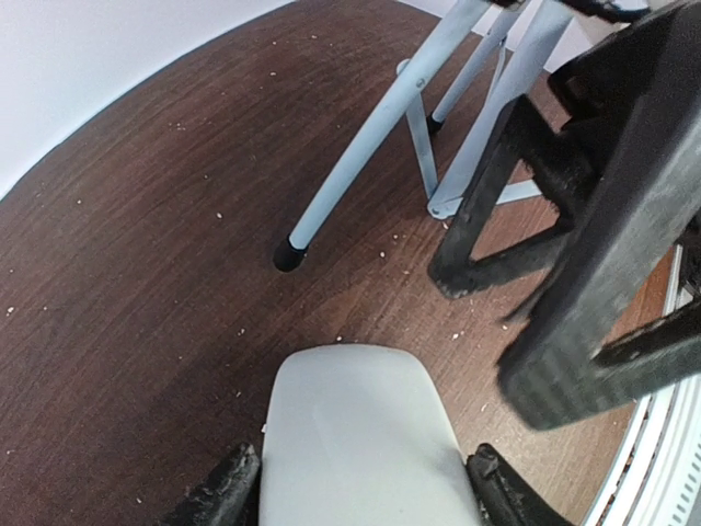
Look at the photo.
When the surface at (446, 246) and the surface at (65, 427) are compared by distance to the camera, the closer is the surface at (446, 246).
distance from the surface at (333, 53) to the surface at (193, 111) is roughly 20.6 cm
Checking the surface at (333, 53) against the surface at (193, 111), the farther from the camera turns out to be the surface at (333, 53).
Relative to the camera, the surface at (234, 116) sits at a depth of 37.7 cm.
The surface at (234, 116) and the surface at (446, 246) are 34.9 cm apart.
